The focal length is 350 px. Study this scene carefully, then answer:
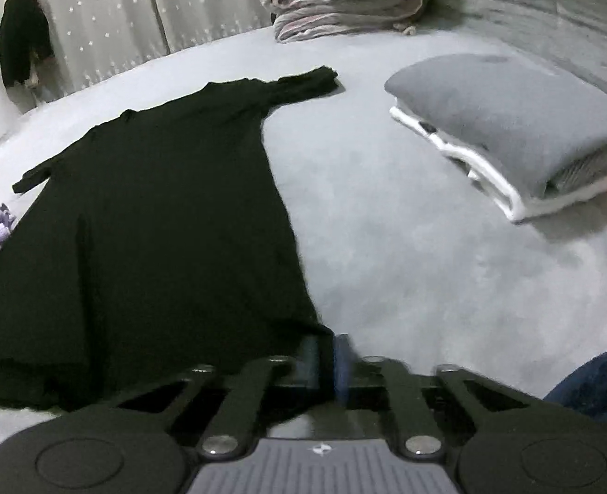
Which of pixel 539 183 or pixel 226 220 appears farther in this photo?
pixel 226 220

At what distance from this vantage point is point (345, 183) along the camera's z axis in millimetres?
289

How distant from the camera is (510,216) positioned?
0.681ft

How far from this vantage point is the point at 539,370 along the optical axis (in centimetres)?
13.9

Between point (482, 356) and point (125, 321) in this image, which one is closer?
point (482, 356)

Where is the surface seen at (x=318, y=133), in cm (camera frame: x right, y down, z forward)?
(1.6, -12.5, 36.8)

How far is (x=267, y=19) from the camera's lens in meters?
2.161

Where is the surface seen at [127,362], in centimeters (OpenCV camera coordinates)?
(-11.2, 7.1, 19.0)

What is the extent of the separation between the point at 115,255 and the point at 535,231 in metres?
0.329

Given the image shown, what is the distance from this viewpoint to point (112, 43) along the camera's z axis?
2.036 m

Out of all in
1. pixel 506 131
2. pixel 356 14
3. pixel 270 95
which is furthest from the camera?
pixel 356 14

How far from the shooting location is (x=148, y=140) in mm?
459

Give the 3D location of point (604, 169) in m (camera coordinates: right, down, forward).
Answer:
(0.191, -0.053, 0.154)

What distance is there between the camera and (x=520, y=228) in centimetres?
20.3

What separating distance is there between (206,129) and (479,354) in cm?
41.3

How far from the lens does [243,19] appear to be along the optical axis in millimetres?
2141

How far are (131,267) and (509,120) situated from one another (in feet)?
0.987

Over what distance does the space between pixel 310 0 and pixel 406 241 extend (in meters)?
0.968

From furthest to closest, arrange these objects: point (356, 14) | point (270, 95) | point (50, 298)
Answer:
point (356, 14) > point (270, 95) > point (50, 298)

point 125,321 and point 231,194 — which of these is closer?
point 125,321

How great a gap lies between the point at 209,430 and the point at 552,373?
167 millimetres

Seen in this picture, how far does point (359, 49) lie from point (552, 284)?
67.1cm

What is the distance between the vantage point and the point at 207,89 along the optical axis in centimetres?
57.2
